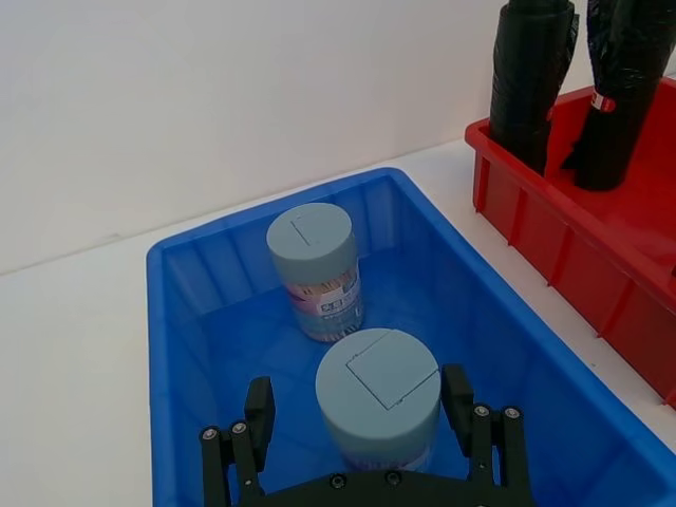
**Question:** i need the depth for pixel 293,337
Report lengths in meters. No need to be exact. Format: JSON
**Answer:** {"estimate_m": 0.28}

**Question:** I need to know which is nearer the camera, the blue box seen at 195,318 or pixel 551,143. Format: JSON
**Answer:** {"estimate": "blue box seen at 195,318"}

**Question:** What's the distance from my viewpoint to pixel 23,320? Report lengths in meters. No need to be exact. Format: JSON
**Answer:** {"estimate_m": 0.32}

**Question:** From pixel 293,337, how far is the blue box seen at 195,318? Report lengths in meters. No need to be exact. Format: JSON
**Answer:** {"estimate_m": 0.07}

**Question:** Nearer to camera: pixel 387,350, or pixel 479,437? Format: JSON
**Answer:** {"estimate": "pixel 479,437"}

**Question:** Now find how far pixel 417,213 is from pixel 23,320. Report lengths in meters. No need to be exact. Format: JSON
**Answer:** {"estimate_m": 0.31}

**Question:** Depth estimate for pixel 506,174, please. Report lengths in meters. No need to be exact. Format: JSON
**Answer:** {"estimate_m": 0.28}

